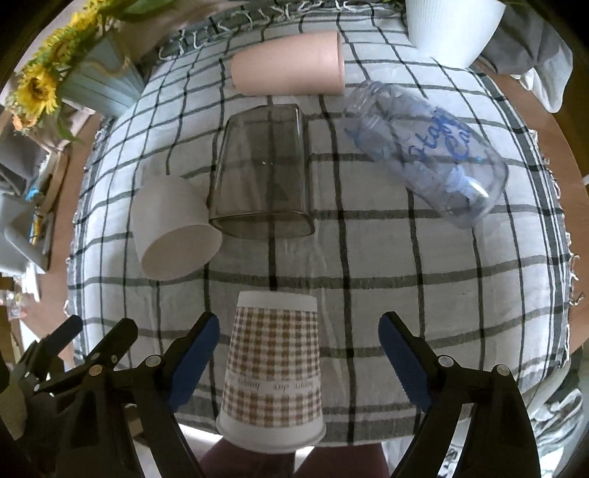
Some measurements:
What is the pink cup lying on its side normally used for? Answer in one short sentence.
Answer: It is normally used for holding drinks.
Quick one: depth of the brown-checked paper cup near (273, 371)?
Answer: Around 108 millimetres.
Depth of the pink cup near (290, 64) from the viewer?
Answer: Around 152 millimetres.
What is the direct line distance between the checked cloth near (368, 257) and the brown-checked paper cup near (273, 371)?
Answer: Around 106 millimetres.
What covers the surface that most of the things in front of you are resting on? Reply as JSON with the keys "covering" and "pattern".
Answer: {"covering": "cloth", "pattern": "checked"}
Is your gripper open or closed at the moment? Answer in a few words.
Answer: It is open.
